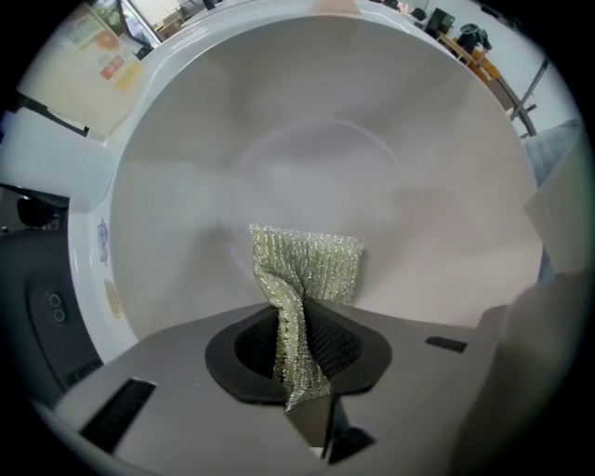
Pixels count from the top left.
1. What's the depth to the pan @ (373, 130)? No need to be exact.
It's 0.12 metres away.
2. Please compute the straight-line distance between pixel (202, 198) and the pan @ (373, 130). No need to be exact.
Roughly 0.19 metres in a straight line.
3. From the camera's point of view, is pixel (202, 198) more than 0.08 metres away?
yes
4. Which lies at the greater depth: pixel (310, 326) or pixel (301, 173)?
Pixel (301, 173), it's more distant.
